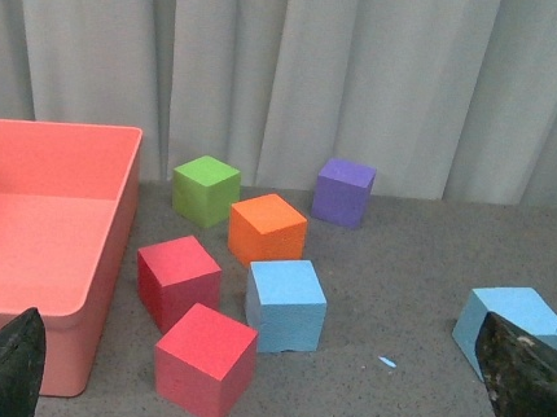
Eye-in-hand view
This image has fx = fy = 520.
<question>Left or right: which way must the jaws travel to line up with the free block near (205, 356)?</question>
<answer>left</answer>
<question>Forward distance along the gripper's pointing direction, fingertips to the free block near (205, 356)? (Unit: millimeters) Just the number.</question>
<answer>214</answer>
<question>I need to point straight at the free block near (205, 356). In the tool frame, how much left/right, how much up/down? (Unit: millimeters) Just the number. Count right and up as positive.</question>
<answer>(-11, -205)</answer>
